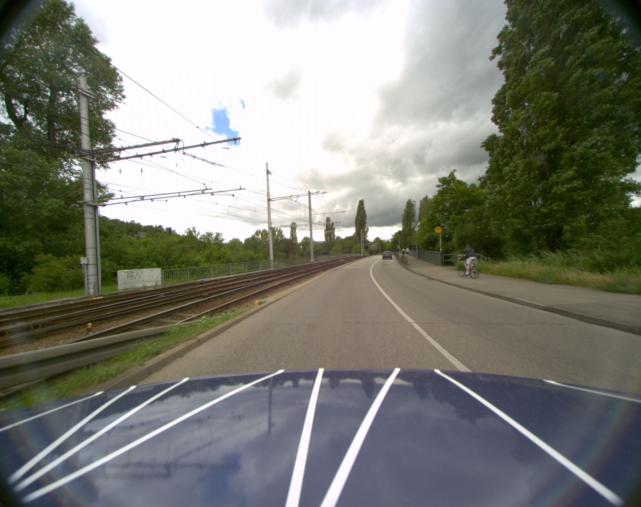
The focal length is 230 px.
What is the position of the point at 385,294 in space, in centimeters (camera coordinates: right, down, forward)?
(255, 154, 901)

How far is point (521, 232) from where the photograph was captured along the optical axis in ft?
45.6

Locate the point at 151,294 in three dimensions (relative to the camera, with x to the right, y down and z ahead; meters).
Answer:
(-9.49, 2.12, 12.53)

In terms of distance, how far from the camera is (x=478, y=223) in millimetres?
20082

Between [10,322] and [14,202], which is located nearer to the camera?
[10,322]

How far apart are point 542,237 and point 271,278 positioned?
1701 centimetres

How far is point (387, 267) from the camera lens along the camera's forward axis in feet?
73.9

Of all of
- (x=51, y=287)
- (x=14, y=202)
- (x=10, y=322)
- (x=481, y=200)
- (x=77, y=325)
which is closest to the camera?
(x=77, y=325)

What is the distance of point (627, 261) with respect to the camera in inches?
322

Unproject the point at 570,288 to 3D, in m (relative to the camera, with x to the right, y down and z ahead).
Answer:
(9.13, 1.19, 8.26)

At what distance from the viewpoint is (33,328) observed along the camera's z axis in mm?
6600

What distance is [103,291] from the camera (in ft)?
45.3

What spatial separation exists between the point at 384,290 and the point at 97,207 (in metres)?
15.2

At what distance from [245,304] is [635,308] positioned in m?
11.3

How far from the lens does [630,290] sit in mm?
6554

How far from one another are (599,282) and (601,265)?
2.07 metres

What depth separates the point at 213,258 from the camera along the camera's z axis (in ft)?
86.8

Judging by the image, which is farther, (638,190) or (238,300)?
(638,190)

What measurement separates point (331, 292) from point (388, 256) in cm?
3131

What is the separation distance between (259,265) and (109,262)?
499 inches

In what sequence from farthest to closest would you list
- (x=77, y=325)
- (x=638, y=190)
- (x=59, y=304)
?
(x=638, y=190), (x=59, y=304), (x=77, y=325)

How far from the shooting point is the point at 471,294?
29.1ft

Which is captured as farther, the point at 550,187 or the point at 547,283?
the point at 550,187
